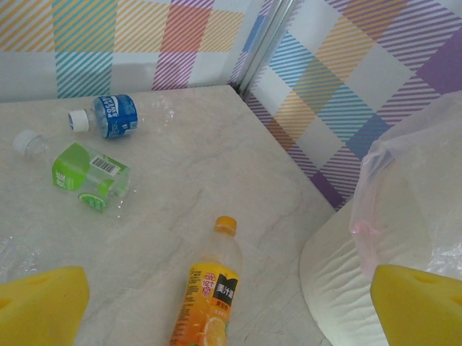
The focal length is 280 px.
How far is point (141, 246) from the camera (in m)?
0.369
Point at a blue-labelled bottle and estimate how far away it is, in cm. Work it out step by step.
Position in the image: (112, 117)
Endpoints: (70, 124), (137, 111)
Size in the image = √((137 - 70)² + (124 - 111)²) = 68 px
True size ≈ 9.6 cm
Distance = focal length × true size / size in the image = 280 × 9.6 / 68 = 39.5 cm
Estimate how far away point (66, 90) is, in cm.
47.3
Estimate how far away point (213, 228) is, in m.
0.390
